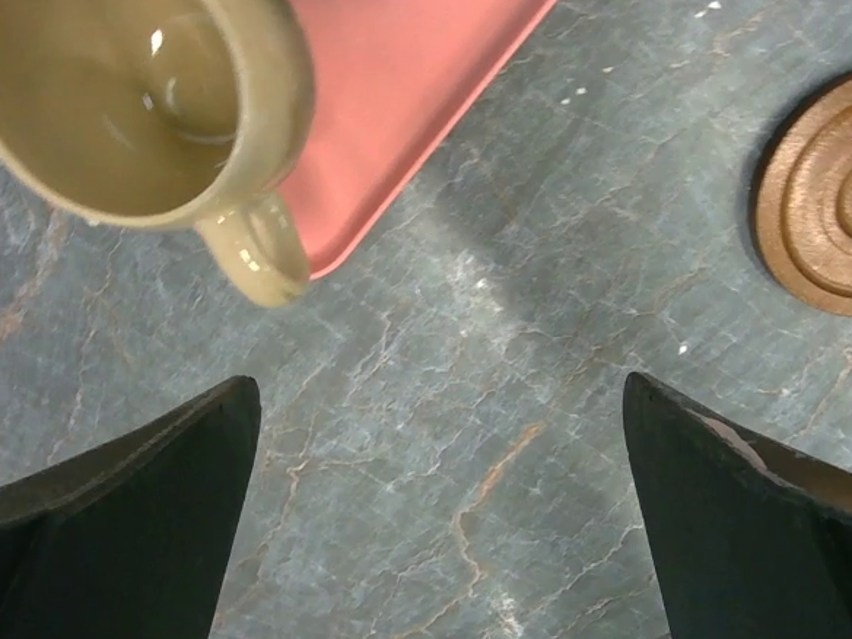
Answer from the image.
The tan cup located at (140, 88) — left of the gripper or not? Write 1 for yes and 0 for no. 1
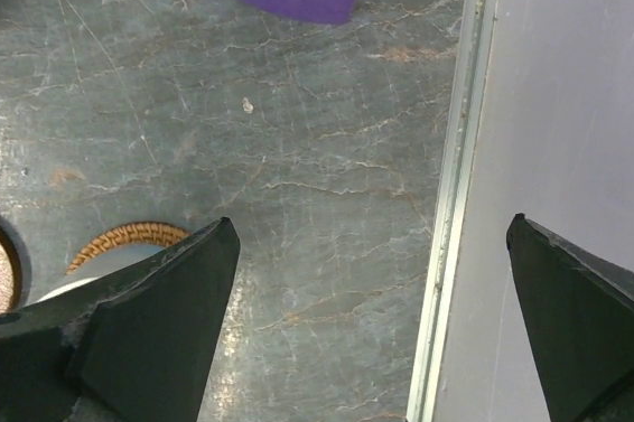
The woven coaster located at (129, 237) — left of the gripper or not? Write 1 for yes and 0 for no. 1
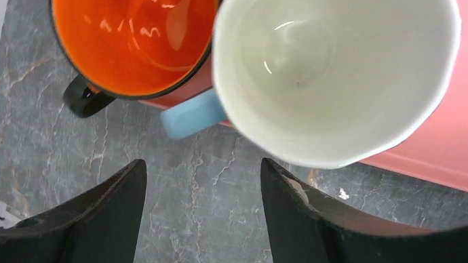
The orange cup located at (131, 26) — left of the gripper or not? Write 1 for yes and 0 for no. 1
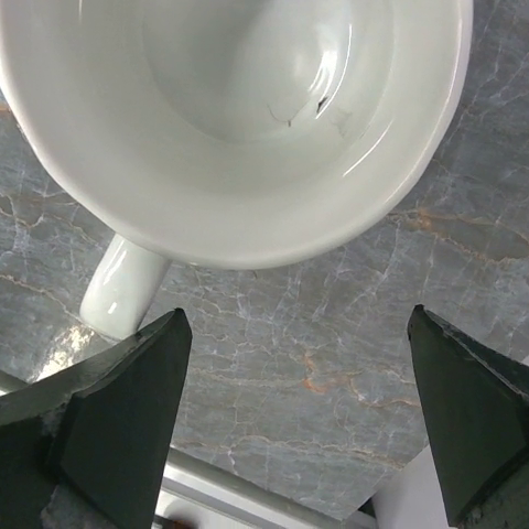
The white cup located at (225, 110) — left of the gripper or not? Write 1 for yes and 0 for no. 1
